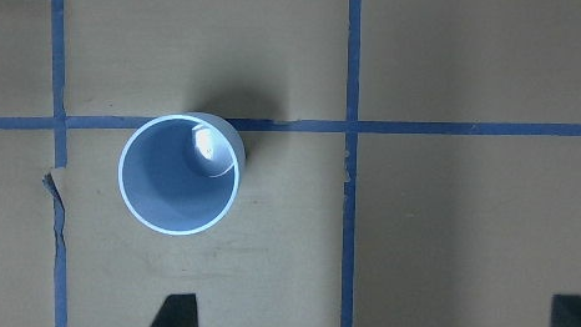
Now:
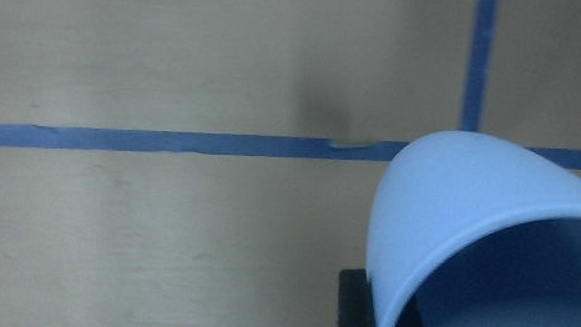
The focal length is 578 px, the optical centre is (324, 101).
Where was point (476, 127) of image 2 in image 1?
[356, 112]
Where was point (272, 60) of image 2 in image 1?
[238, 75]
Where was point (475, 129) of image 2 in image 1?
[356, 113]
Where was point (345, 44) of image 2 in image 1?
[278, 65]
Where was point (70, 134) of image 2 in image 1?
[130, 120]
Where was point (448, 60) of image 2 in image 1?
[336, 71]
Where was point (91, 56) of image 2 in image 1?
[141, 77]
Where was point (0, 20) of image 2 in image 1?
[94, 60]
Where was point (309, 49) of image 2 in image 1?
[258, 68]
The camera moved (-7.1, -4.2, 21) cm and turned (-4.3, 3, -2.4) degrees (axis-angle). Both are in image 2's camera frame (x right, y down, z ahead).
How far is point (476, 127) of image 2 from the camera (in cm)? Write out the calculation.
In image 1: (356, 112)
Lens distortion: small
With the camera's turn undone = (356, 112) rotated by (4.3, -3, 2.4) degrees = (326, 69)
Disparity in x = 326 − 476 = -150 px
Pixels from centre = 326 − 324 = 2 px
Depth = (focal length × move right − pixels from centre × move ahead) / disparity = (578 × (-7.1) − 2 × 21) / (-150) = (-4103.8 − 42) / (-150) = -4145.8 / (-150) = 27.6 cm
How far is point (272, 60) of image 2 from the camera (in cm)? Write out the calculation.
In image 1: (238, 75)
Lens distortion: small
With the camera's turn undone = (238, 75) rotated by (4.3, -3, 2.4) degrees = (208, 27)
Disparity in x = 208 − 272 = -64 px
Pixels from centre = 208 − 324 = -116 px
Depth = (focal length × move right − pixels from centre × move ahead) / disparity = (578 × (-7.1) − (-116) × 21) / (-64) = (-4103.8 − (-2436)) / (-64) = -1667.8 / (-64) = 26.1 cm
